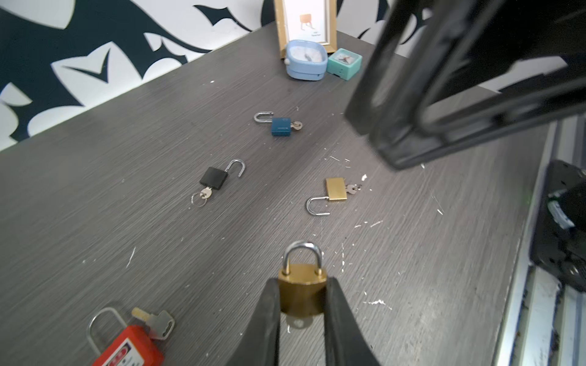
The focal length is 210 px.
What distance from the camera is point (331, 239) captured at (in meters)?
0.277

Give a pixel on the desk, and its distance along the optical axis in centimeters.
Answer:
(127, 190), 31.4 centimeters

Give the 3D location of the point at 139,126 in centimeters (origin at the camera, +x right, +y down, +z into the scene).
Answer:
(-30.7, -8.6, 38.9)

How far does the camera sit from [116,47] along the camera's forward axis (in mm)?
431

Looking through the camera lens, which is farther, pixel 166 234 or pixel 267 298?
pixel 166 234

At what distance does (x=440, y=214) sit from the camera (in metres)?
0.298

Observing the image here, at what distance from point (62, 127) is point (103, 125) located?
0.074 m

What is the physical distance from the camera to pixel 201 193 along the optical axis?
30.6 cm

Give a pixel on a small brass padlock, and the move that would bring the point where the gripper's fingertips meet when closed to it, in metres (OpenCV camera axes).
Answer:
[303,291], offset (0.002, -0.005, -0.008)

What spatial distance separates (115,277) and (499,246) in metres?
0.493

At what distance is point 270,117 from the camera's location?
0.405 m

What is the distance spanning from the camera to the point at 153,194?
0.311 meters

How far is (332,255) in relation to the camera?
0.265 m

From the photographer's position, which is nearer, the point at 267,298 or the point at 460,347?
the point at 267,298

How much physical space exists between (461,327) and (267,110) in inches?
16.48

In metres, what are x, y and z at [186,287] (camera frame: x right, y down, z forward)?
(-0.136, 0.126, 0.243)

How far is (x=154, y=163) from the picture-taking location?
343mm

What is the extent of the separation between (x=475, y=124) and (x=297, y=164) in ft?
0.956

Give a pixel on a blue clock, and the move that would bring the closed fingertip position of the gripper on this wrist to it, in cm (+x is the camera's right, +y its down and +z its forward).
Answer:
[306, 60], offset (1.3, -28.2, 34.9)

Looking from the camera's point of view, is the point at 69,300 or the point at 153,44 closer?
the point at 69,300
